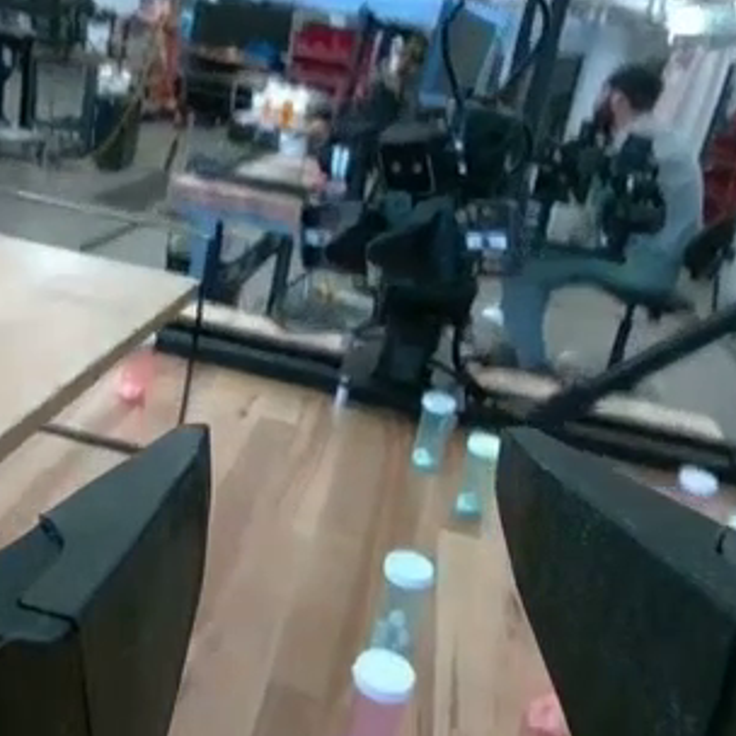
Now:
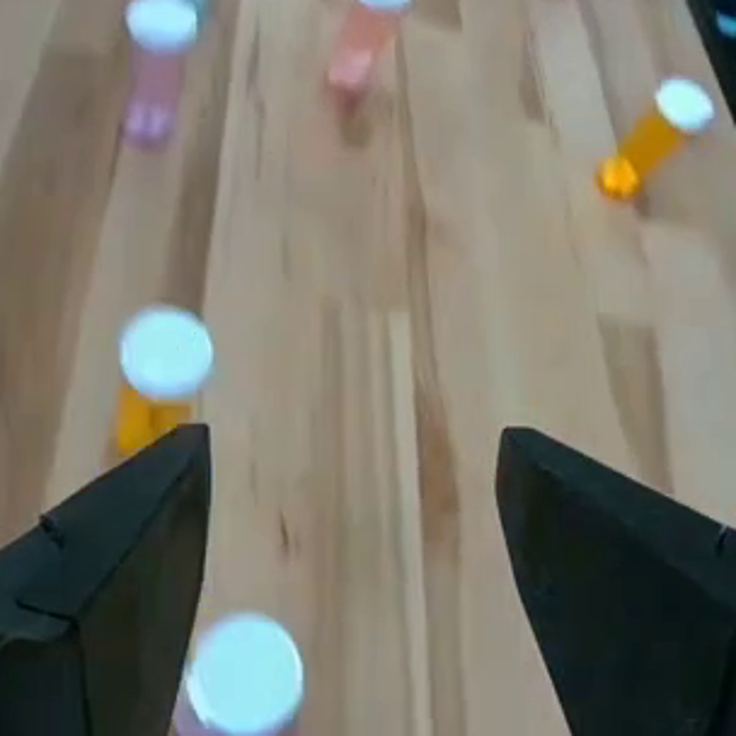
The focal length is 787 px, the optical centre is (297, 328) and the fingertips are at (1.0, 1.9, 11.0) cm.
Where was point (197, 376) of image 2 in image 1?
out of view
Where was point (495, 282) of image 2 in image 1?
out of view
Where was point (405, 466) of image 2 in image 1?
out of view
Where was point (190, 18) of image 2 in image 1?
[408, 672]
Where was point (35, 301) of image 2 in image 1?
out of view
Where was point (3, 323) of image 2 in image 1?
out of view
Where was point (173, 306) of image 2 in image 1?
out of view
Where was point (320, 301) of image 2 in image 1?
out of view
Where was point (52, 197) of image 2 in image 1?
out of view
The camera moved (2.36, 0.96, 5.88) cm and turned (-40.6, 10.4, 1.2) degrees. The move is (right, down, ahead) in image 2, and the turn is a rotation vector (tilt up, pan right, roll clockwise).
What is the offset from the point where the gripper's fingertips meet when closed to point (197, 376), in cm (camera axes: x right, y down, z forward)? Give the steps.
Same point in image 1: out of view, so can't triangulate
Depth ≈ 22.8 cm
Right of the camera = (x - centre x) * depth / focal length = (197 - 297) * 22.8 / 787 = -2.9 cm
Down from the camera = (y - centre y) * depth / focal length = (376 - 328) * 22.8 / 787 = 1.4 cm
From the fingertips = (right, down, depth) - fingertips = (-2.9, 1.4, 22.8) - (1.0, 1.9, 11.0) = (-3.9, -0.5, 11.8) cm
Between the fingers? no
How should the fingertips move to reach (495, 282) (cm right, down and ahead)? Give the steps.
Same point in image 1: out of view, so can't triangulate
Depth ≈ 36.2 cm
Right of the camera = (x - centre x) * depth / focal length = (495 - 297) * 36.2 / 787 = 9.1 cm
Down from the camera = (y - centre y) * depth / focal length = (282 - 328) * 36.2 / 787 = -2.1 cm
From the fingertips = (right, down, depth) - fingertips = (9.1, -2.1, 36.2) - (1.0, 1.9, 11.0) = (8.1, -4.0, 25.2) cm
Between the fingers? no
